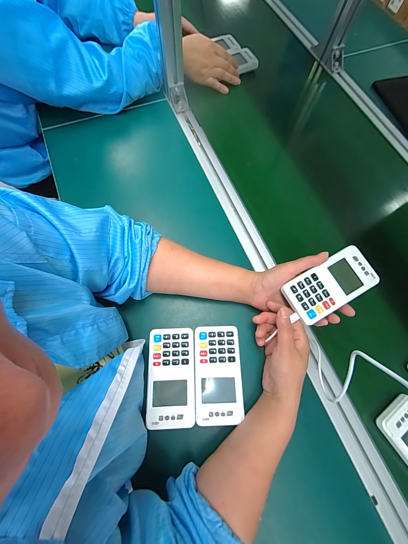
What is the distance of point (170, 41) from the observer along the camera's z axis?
513mm

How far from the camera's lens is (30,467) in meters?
0.154

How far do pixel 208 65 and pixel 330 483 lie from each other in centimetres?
84.6

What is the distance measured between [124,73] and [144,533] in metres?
0.745

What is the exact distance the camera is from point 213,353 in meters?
0.355

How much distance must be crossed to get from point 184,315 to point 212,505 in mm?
235

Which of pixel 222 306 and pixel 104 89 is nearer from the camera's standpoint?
pixel 222 306

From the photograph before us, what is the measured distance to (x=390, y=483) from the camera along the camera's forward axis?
0.330 metres

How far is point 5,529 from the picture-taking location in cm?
12.6

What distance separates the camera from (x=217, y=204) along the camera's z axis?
1.503 feet

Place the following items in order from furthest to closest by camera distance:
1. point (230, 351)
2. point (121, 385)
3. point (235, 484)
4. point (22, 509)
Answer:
point (230, 351)
point (235, 484)
point (121, 385)
point (22, 509)

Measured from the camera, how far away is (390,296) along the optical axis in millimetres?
432

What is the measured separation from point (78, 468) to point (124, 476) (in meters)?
0.089

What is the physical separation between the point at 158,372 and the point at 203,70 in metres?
0.673

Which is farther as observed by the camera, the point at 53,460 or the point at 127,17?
the point at 127,17

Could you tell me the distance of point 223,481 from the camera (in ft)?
0.897

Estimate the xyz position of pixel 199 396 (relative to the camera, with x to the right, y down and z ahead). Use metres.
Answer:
(-0.007, 0.183, 0.334)

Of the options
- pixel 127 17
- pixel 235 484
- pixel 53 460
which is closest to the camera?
pixel 53 460

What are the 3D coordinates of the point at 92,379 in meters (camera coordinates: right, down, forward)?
(-0.109, 0.105, 0.222)

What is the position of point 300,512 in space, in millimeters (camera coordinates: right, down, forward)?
(134, 333, 314)

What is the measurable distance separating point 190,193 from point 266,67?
678mm

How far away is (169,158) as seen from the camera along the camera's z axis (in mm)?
507

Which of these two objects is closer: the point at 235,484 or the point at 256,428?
the point at 235,484
